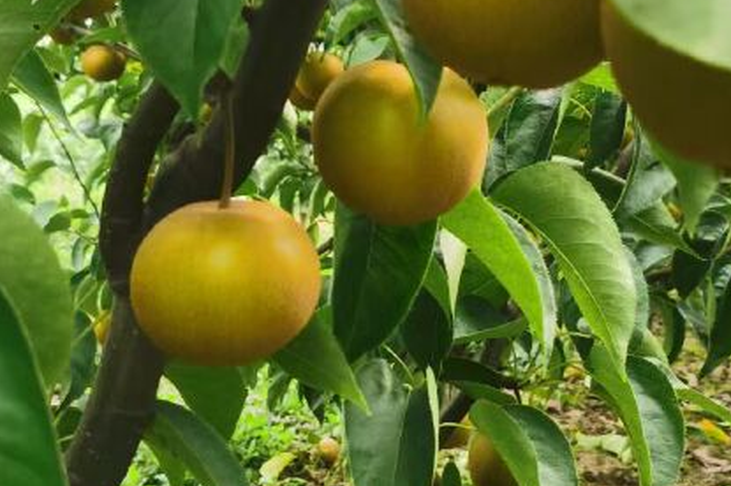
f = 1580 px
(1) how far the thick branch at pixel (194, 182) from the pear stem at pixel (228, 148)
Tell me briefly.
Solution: Best guess: 47 mm.
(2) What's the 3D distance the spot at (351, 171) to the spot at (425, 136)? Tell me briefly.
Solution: About 35 mm apart.
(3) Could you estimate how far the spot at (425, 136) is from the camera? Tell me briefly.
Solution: Approximately 635 mm.
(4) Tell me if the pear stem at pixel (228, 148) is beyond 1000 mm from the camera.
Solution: No.
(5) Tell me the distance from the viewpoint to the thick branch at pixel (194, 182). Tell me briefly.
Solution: 721 mm.
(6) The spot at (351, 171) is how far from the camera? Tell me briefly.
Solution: About 649 mm.
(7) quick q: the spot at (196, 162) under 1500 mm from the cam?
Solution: Yes.
